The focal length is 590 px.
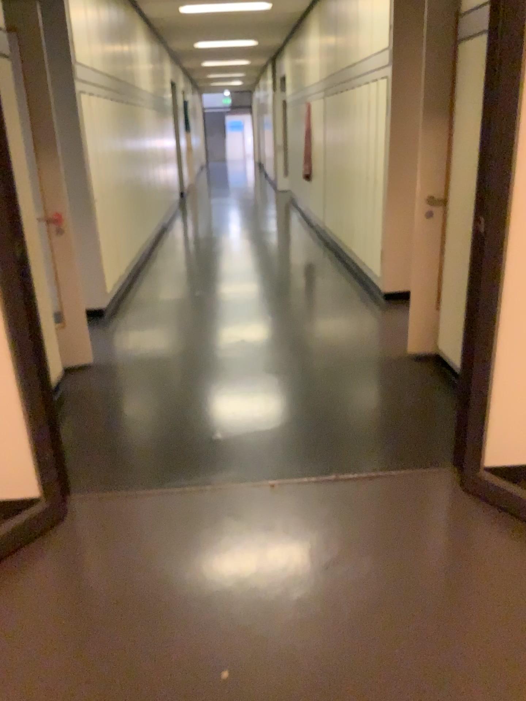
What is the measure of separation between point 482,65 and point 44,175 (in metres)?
2.46

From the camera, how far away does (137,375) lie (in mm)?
3777

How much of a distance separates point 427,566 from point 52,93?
10.5 feet

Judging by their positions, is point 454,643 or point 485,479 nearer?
point 454,643

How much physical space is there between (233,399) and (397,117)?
107 inches

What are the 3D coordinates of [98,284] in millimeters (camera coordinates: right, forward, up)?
(-1335, 4832, 475)

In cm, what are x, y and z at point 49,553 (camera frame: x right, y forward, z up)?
(-80, 222, -79)

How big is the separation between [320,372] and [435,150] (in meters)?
1.52

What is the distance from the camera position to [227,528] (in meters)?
2.32

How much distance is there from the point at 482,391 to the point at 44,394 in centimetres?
173

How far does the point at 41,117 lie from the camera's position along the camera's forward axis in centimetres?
341

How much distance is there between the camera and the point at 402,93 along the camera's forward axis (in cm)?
452

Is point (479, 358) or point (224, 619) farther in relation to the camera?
point (479, 358)

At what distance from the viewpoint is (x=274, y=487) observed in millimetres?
2574

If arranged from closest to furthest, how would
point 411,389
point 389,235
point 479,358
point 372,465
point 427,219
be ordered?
point 479,358, point 372,465, point 411,389, point 427,219, point 389,235

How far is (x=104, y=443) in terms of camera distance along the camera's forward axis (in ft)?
9.77

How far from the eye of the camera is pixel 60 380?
12.0 feet

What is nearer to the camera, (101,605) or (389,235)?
(101,605)

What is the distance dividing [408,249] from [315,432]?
2.30m

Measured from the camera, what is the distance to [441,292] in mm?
3623

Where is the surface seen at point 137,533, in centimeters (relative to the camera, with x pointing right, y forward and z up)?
(-49, 231, -75)

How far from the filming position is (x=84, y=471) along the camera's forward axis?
2740mm

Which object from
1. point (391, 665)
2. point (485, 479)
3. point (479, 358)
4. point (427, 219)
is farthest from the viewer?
point (427, 219)
